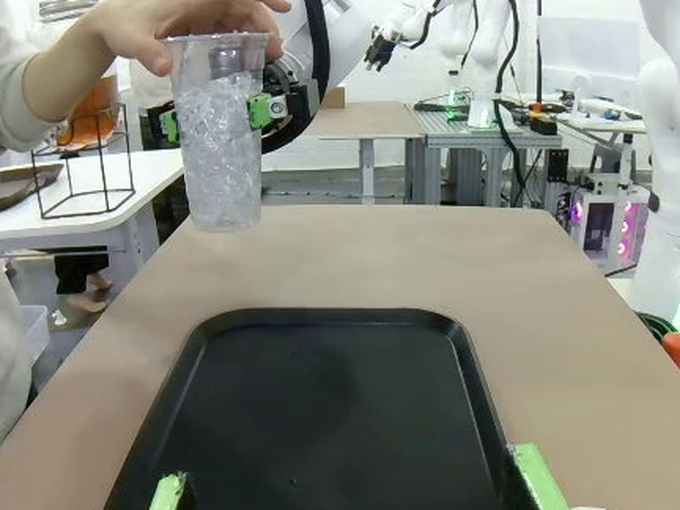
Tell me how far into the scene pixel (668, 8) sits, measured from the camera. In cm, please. 59.0 centimeters
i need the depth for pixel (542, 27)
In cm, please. 243.4 centimeters
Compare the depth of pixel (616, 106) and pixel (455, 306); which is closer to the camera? Pixel (455, 306)
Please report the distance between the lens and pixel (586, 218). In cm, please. 252.3 centimeters
